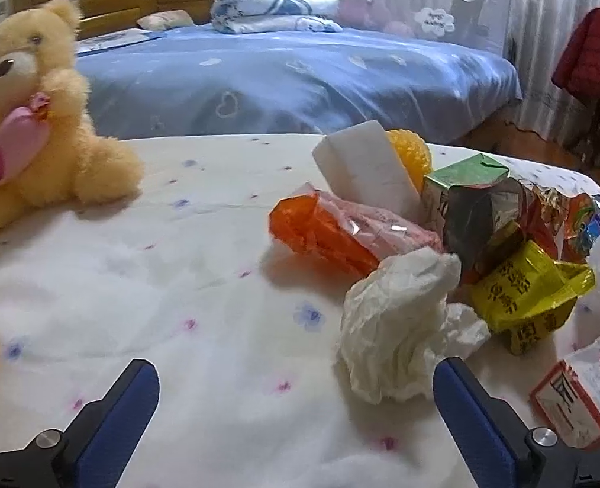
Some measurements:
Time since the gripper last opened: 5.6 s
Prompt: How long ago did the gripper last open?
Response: 5.6 s ago

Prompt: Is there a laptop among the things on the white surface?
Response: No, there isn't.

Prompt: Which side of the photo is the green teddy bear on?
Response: The left, but the bear is tan, not green.

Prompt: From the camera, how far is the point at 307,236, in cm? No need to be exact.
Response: Its depth is about 21 cm.

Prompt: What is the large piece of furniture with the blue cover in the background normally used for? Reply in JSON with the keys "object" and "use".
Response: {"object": "bed", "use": "sleeping"}

